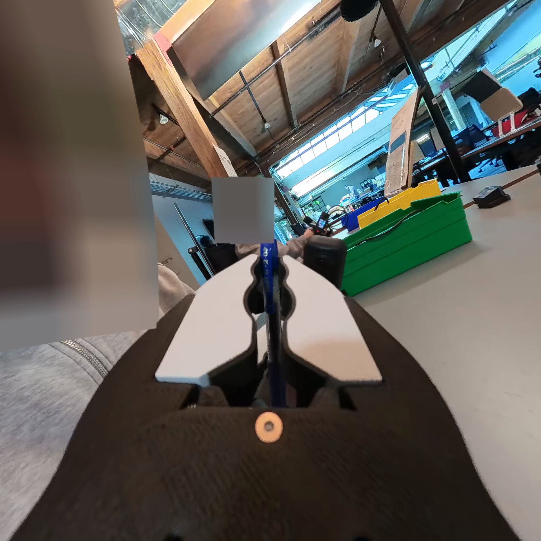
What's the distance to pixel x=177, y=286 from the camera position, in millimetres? 397 mm
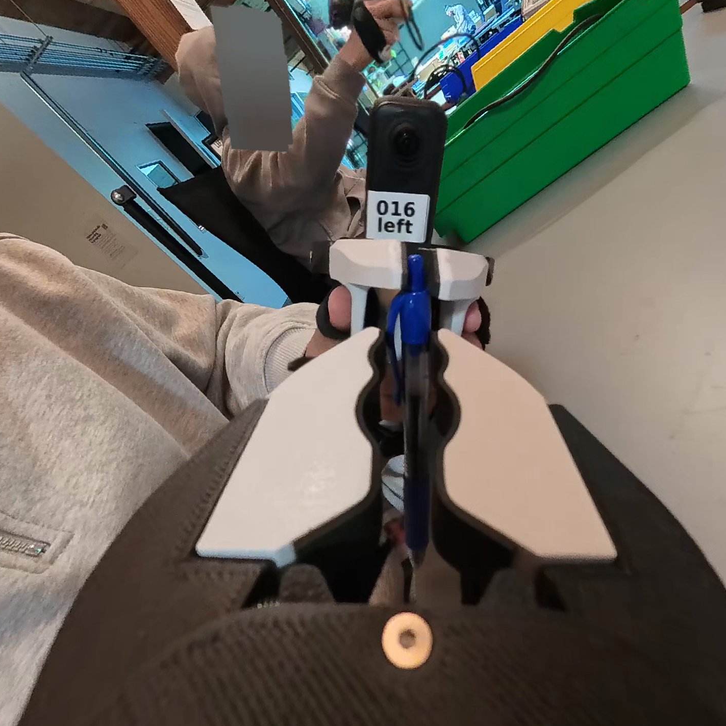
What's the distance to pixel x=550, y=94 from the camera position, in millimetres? 371 mm
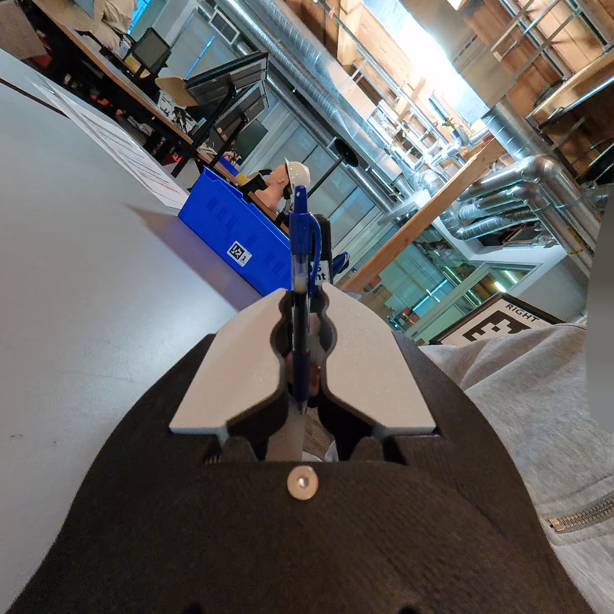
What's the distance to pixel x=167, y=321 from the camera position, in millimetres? 235 mm
